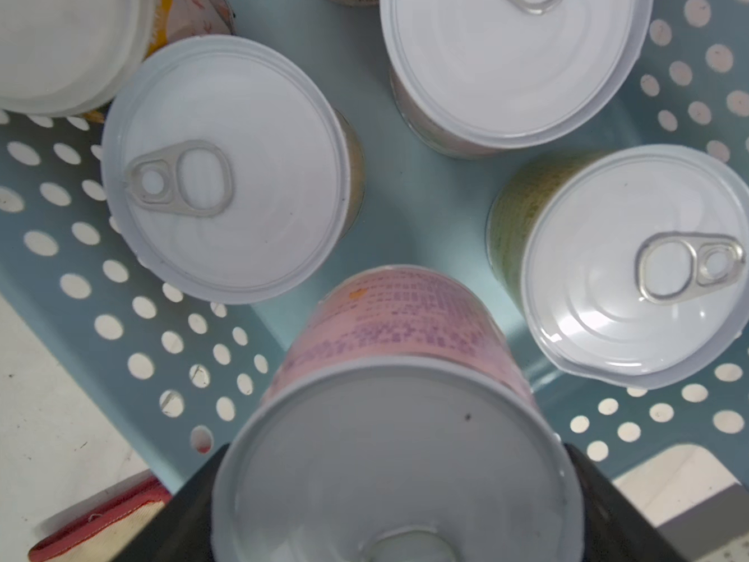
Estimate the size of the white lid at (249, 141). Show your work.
Physical size ≈ 7.5 cm
Edge pixels: (149, 267), (304, 73)
Apparent size = sqrt((304 - 149)^2 + (267 - 73)^2) = 248 px
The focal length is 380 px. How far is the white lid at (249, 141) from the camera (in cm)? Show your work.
Depth = focal length * physical size / apparent size = 380 * 7.5 / 248 = 11.5 cm
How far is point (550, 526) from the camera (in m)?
0.077
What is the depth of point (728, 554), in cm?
11.4
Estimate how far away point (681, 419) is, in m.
0.148
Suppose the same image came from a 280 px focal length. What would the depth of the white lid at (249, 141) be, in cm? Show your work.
Depth = focal length * physical size / apparent size = 280 * 7.5 / 248 = 8.5 cm
